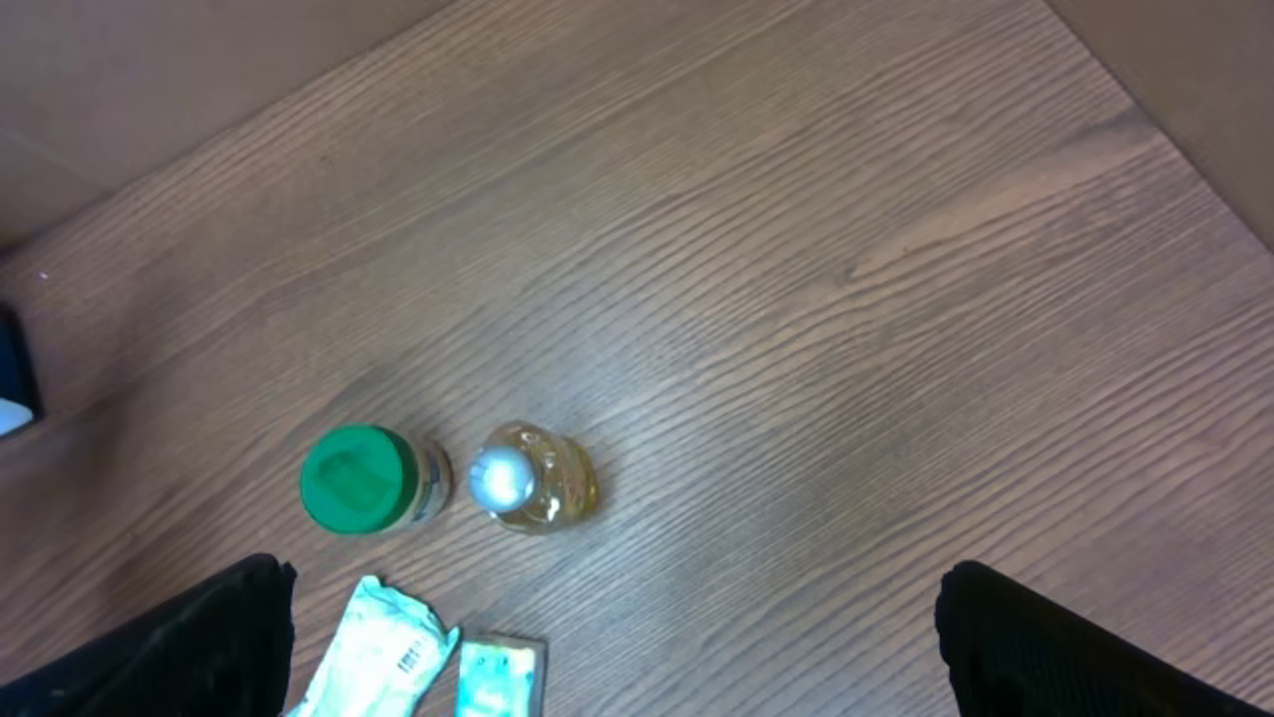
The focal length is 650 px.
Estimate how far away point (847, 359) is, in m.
0.462
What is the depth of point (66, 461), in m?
0.494
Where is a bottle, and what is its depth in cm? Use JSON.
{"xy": [373, 480], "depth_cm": 38.5}
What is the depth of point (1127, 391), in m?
0.442
